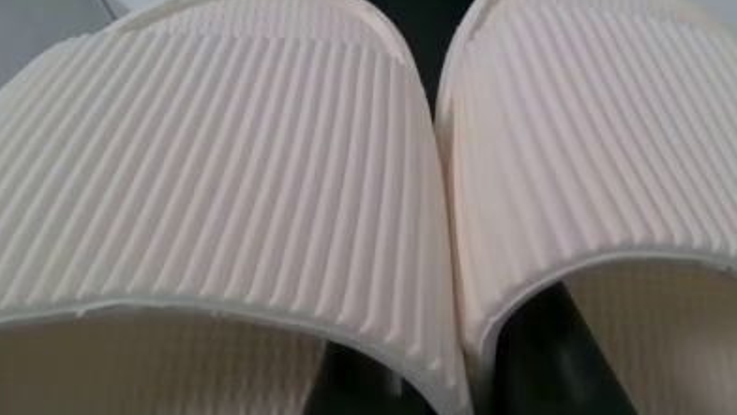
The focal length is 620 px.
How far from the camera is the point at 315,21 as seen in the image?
16.7cm

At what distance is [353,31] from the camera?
0.548ft

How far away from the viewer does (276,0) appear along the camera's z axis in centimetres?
17.5

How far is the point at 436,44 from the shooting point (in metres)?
0.31
